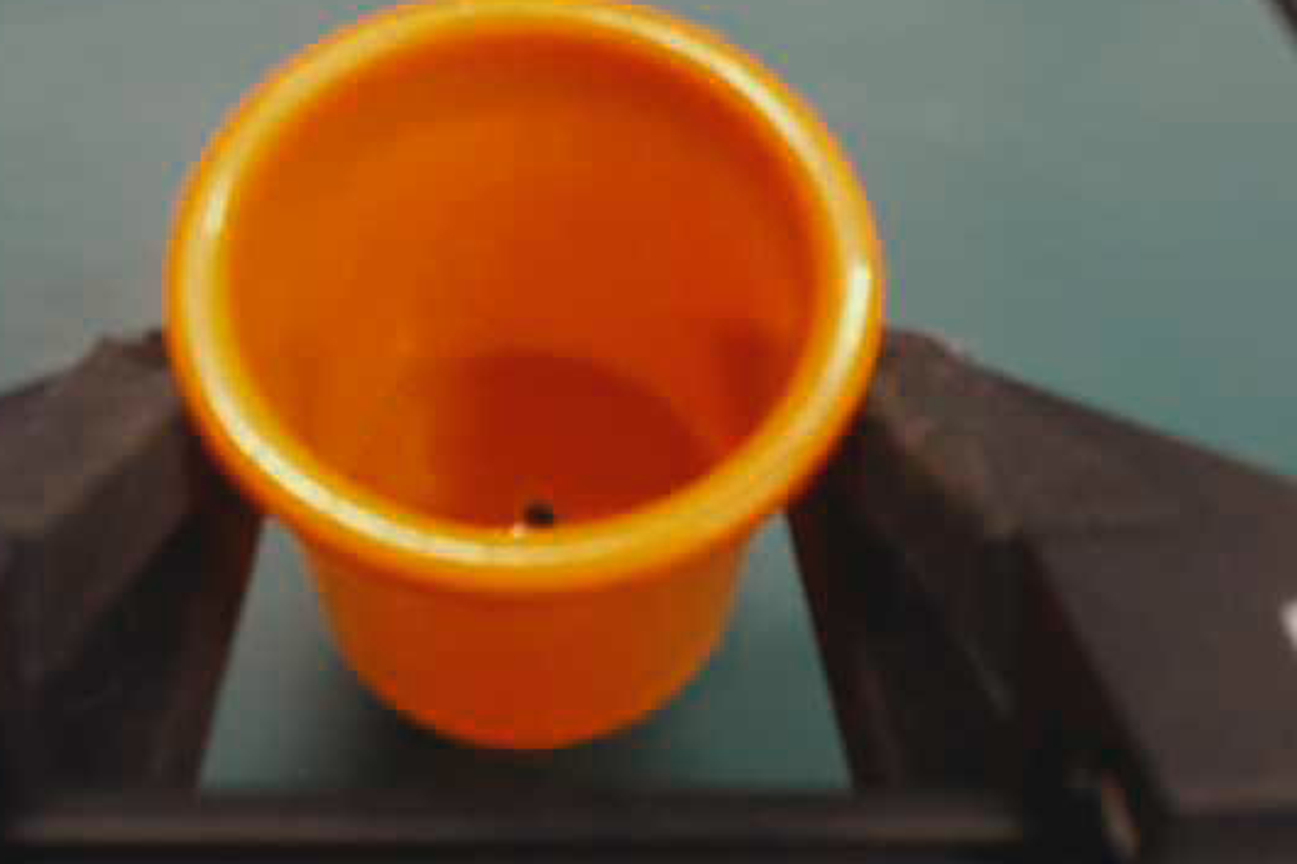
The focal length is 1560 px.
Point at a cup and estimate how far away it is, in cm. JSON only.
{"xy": [527, 272], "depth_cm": 15.5}
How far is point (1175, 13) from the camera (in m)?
0.220
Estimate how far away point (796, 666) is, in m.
0.176
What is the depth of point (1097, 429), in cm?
10.3
